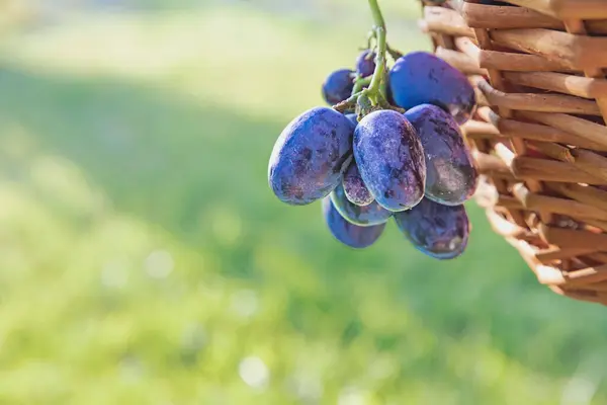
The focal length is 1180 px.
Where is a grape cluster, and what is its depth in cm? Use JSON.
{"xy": [385, 155], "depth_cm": 31.9}
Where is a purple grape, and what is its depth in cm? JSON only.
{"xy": [391, 159], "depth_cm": 31.9}
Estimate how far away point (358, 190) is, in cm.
33.8
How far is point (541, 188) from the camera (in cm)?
34.3
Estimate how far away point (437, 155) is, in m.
0.34
